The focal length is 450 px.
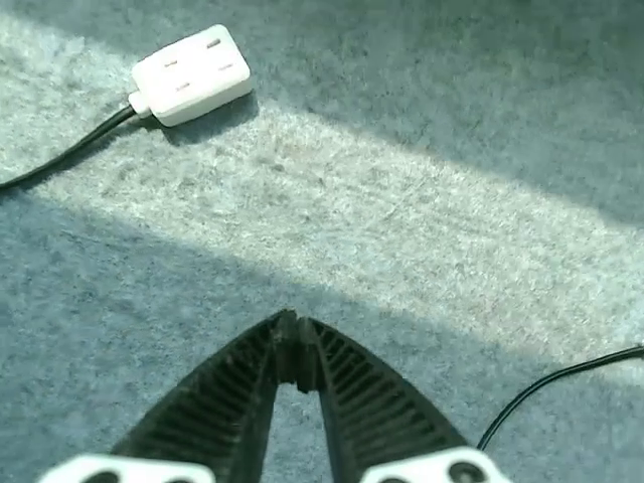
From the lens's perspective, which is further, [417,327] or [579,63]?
[579,63]

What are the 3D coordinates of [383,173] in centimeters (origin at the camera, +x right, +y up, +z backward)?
(2.7, 3.7, -24.0)

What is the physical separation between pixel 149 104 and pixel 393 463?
191 mm

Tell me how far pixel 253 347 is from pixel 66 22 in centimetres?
20.9

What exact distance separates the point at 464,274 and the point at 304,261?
0.086 meters

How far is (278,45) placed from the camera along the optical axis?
23.7 centimetres

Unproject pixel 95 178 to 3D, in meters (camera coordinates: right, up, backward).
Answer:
(-0.115, 0.031, -0.219)

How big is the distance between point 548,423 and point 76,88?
11.67 inches

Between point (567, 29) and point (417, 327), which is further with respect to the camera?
point (567, 29)

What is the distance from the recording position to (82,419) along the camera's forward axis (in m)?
0.213

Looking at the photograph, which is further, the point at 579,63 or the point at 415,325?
the point at 579,63

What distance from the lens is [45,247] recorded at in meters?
0.214

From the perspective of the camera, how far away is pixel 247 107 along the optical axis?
232mm

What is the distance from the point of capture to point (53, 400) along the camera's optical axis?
211 mm

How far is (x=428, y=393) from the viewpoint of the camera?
0.237 meters

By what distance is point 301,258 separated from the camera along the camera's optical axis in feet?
0.755

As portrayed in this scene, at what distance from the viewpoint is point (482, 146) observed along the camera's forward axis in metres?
0.249

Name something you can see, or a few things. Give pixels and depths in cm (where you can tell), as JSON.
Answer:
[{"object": "socket", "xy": [192, 71], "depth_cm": 20.9}, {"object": "thin black cord", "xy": [540, 384]}]
